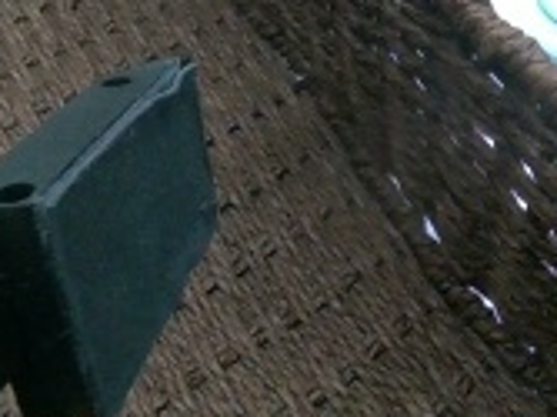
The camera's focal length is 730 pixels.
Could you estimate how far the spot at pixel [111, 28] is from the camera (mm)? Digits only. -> 314
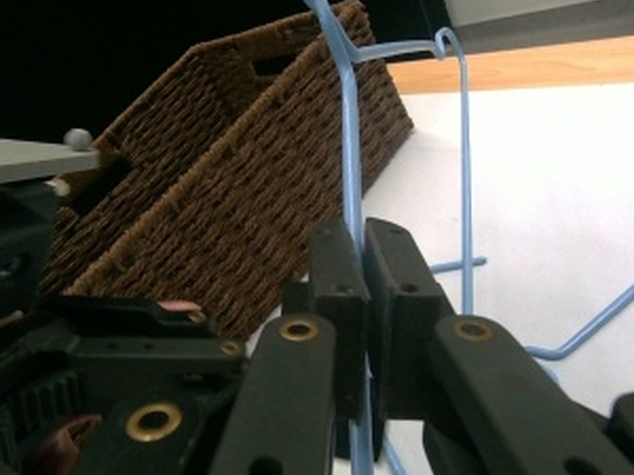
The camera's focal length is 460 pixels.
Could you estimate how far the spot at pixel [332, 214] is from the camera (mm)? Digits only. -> 358
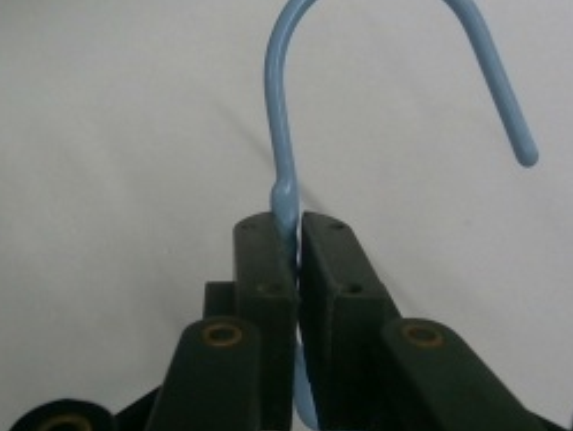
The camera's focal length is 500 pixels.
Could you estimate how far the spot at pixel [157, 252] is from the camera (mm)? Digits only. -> 167
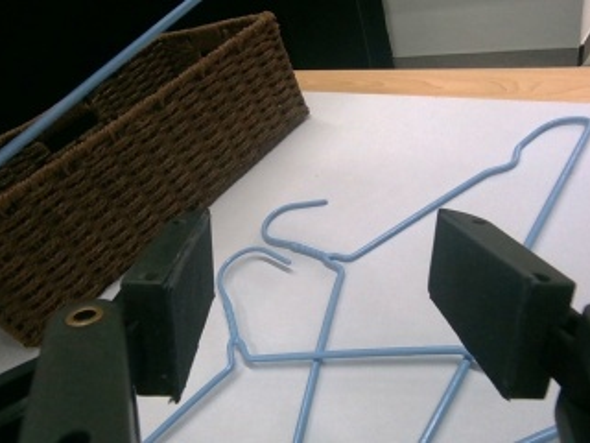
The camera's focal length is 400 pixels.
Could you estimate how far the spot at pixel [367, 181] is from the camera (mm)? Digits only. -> 352
